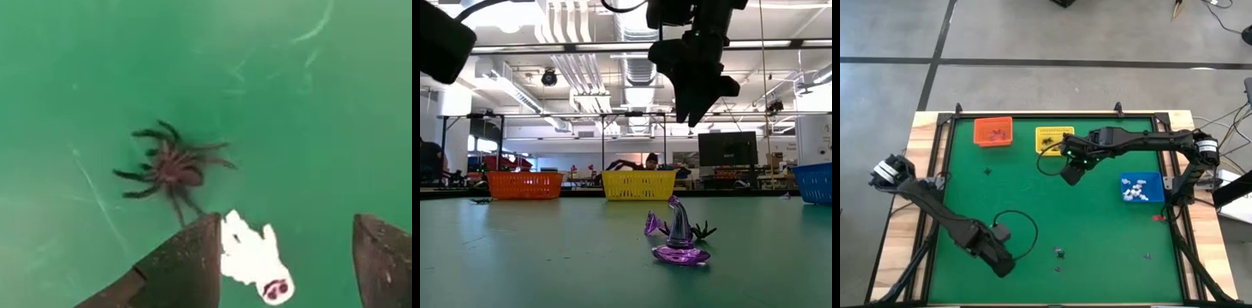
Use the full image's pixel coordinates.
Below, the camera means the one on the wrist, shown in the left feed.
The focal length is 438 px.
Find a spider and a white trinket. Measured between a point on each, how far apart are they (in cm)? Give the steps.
Spider: pixel (173, 168), depth: about 13.5 cm
White trinket: pixel (255, 256), depth: about 14.5 cm
Difference in the image plane: about 3.9 cm
Depth difference = 14.5 - 13.5 = 1.0 cm
Distance = sqrt(difference in the image plane^2 + depth difference^2) = sqrt(3.9^2 + 1.0^2) = 4.0 cm
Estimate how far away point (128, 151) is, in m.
0.132
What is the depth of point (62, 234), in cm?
13.5
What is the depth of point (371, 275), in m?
0.092
